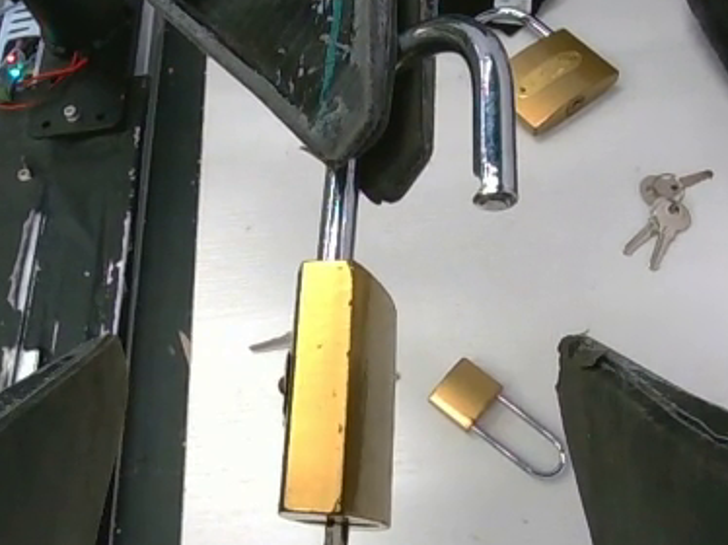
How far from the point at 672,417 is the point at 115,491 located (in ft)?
1.194

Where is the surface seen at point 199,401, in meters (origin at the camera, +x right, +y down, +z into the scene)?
(-0.090, 0.071, 0.416)

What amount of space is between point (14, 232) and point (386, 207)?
0.786ft

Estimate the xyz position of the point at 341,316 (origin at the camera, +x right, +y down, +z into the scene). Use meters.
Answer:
(-0.003, 0.007, 0.117)

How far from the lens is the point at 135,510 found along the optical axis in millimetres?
399

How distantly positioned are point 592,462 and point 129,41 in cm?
50.2

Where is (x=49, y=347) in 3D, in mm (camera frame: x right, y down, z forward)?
(-185, 44, 442)

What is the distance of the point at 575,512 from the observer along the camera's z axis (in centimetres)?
36.3

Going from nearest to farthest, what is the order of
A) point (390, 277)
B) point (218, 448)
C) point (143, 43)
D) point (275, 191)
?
point (218, 448), point (390, 277), point (275, 191), point (143, 43)

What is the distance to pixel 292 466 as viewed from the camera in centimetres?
11.0

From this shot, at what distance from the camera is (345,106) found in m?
0.125

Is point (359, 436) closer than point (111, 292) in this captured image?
Yes

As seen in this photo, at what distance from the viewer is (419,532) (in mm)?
368

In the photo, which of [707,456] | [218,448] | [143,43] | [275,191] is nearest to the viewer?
[707,456]

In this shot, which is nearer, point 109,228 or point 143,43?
point 109,228

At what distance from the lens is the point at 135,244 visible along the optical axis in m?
0.472

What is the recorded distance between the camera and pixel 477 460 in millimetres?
381

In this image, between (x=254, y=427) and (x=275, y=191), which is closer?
(x=254, y=427)

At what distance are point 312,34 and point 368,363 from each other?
6.0cm

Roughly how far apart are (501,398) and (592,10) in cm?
27.9

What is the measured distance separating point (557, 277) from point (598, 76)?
0.133m

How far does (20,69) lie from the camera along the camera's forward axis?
1.799 feet

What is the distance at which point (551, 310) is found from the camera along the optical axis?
1.352ft
